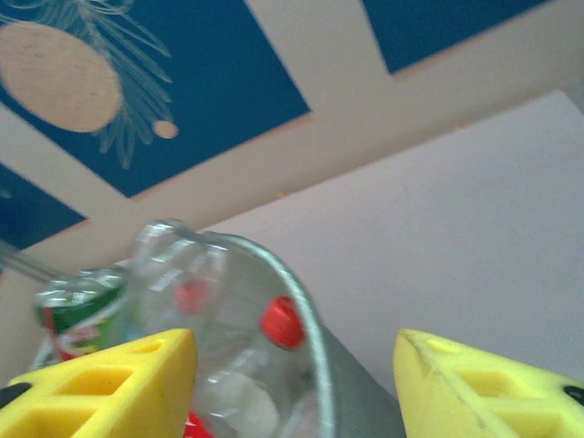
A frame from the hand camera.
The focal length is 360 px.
jaw alignment to the large bottle at column 246, row 397 = Left by 1.1 inches, then down by 4.3 inches.
the large bottle at column 246, row 397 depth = 8.0 inches.
